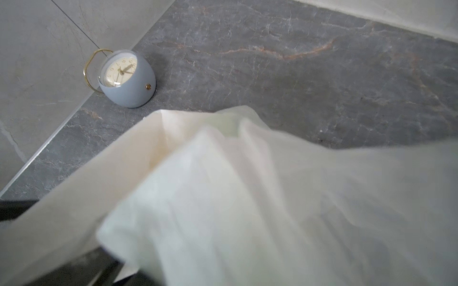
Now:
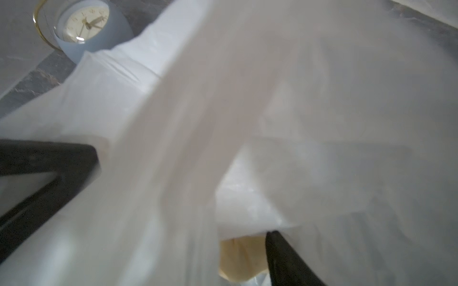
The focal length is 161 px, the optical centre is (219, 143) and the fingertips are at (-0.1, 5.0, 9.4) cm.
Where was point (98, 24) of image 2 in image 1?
[129, 70]
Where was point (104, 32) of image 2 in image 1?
[134, 77]
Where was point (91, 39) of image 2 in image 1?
[125, 83]
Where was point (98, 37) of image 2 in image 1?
[130, 80]
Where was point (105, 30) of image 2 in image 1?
[135, 75]
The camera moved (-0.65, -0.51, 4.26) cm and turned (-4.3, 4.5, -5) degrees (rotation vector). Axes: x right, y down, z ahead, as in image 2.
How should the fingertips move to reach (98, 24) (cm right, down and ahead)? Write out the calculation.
In image 1: (129, 70)
Lens distortion: small, but non-square pixels can throw off triangulation
Depth by eye: about 20.2 cm
Right of the camera: about -15.1 cm
Down from the camera: about -14.0 cm
Offset = (right, down, depth) - fingertips = (-15.1, -14.0, 20.2) - (-0.1, 5.0, 9.4) = (-15.0, -19.0, 10.8) cm
Is that point where the fingertips would close? no
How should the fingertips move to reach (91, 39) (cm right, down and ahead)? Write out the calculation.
In image 1: (125, 83)
Lens distortion: small
With the camera's turn undone = (125, 83) rotated by (4.3, -4.5, 5) degrees = (110, 56)
Disparity in x = 110 - 91 = 19 px
Pixels from centre = 110 - 219 = -109 px
Depth = (focal length * move right - pixels from centre * move ahead) / disparity = (161 * (-0.65) - (-109) * 4.26) / 19 = (-104.65 - (-464.34)) / 19 = 359.69 / 19 = 18.9 cm
Right of the camera: about -15.0 cm
Down from the camera: about -11.5 cm
Offset = (right, down, depth) - fingertips = (-15.0, -11.5, 18.9) - (-0.1, 5.0, 9.4) = (-14.9, -16.5, 9.5) cm
Is that point where the fingertips would close? no
